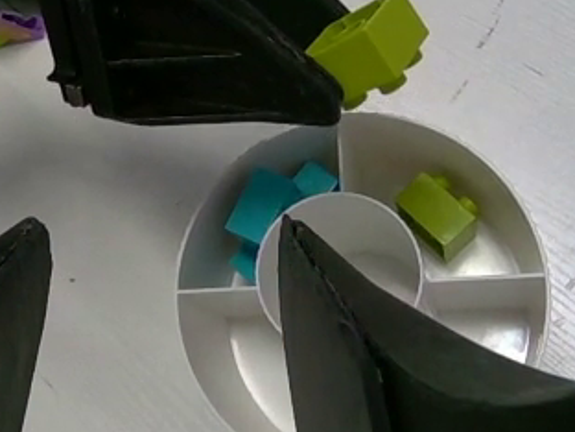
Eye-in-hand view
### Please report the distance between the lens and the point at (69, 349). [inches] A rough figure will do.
I'd say 17 in.

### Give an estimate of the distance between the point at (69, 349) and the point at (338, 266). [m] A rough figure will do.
Close to 0.34 m.

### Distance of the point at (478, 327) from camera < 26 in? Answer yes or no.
Yes.

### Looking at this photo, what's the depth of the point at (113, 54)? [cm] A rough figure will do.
I'd say 24 cm.

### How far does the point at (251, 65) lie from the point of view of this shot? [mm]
The depth is 236 mm.

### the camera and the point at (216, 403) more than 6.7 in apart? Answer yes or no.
Yes.

